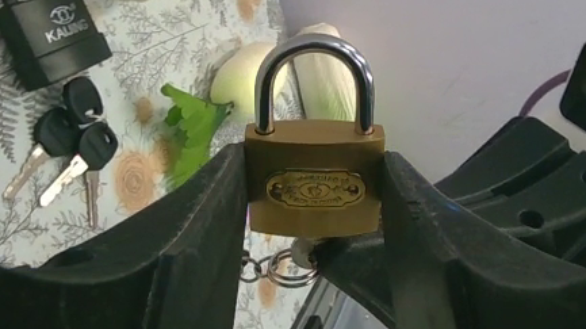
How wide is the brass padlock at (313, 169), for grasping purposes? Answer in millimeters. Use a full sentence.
The breadth of the brass padlock at (313, 169) is about 36 mm.
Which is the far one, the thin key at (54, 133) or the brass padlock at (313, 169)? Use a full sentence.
For the thin key at (54, 133) versus the brass padlock at (313, 169), the deeper object is the thin key.
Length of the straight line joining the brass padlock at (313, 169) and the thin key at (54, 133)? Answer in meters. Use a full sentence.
The brass padlock at (313, 169) and the thin key at (54, 133) are 0.231 m apart.
